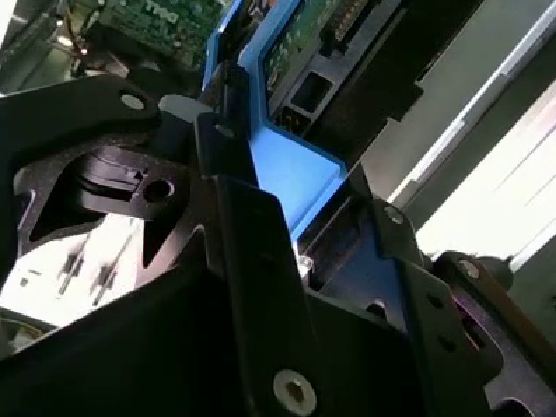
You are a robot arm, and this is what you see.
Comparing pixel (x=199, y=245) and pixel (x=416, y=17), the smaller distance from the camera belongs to pixel (x=199, y=245).
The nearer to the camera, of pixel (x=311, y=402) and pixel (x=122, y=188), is pixel (x=311, y=402).
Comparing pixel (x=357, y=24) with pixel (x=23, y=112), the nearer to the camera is pixel (x=23, y=112).
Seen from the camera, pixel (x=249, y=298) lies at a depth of 0.077 m.
